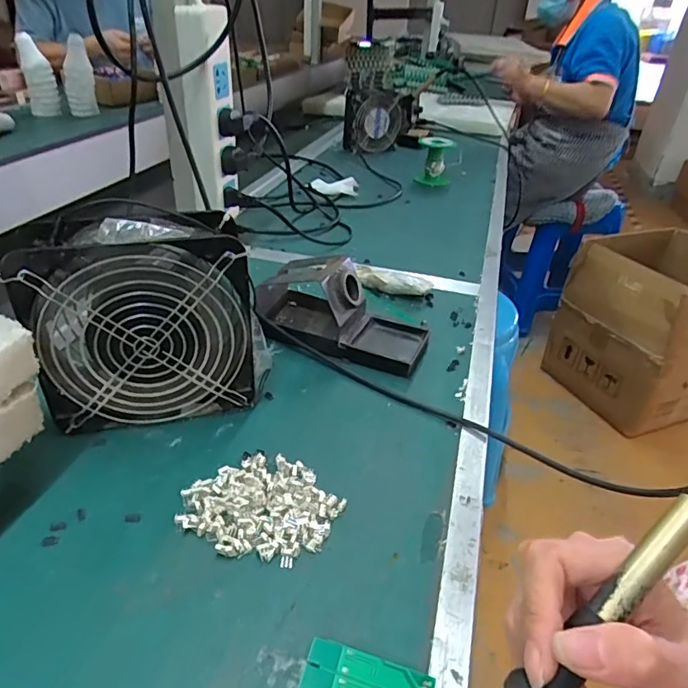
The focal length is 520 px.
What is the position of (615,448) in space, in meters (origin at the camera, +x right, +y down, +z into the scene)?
(0.795, 0.307, 1.539)

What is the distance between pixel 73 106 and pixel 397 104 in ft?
2.738

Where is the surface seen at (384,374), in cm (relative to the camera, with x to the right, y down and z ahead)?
(3.6, 2.8, 46.8)

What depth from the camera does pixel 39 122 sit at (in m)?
1.297

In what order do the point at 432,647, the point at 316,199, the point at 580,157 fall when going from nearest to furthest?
the point at 432,647, the point at 316,199, the point at 580,157

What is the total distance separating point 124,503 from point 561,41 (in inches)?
81.54

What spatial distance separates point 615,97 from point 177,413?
1.752m

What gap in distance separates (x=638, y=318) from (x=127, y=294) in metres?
1.479

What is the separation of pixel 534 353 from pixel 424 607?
72.30 inches

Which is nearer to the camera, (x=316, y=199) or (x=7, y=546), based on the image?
(x=7, y=546)

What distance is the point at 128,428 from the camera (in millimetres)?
393

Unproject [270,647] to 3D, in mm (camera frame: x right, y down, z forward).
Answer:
(-39, 160, 269)

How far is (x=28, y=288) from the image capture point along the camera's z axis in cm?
31.9

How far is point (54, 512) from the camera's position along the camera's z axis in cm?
32.8

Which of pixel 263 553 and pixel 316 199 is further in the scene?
pixel 316 199

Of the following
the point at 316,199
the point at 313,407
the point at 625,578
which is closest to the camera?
the point at 625,578

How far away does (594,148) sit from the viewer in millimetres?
1718

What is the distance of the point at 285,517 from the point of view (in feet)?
1.082

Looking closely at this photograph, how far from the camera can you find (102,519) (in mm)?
327

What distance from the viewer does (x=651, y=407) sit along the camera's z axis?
154.0cm

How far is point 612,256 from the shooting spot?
156.0cm

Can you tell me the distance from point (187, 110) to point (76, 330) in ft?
1.129

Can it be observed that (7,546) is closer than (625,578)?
No
